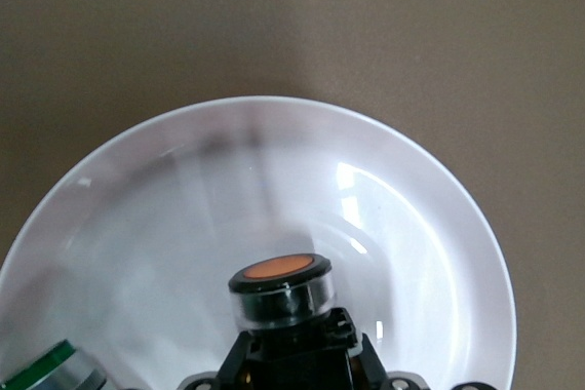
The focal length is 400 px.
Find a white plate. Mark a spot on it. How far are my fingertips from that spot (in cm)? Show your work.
Where the fingertips would meet: pixel (304, 352), depth ≈ 16.4 cm
White plate: pixel (119, 267), depth ≈ 14.4 cm
Ahead = object depth - fingertip depth = 14.4 - 16.4 = -2.0 cm
Right of the fingertips ≈ -6.6 cm
Down from the fingertips ≈ -3.8 cm
Distance = sqrt(ahead^2 + right^2 + down^2) = sqrt((-2.0)^2 + (-6.6)^2 + (-3.8)^2) = 7.9 cm
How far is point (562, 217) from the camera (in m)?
0.17
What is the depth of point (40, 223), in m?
0.13
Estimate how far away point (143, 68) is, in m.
0.14
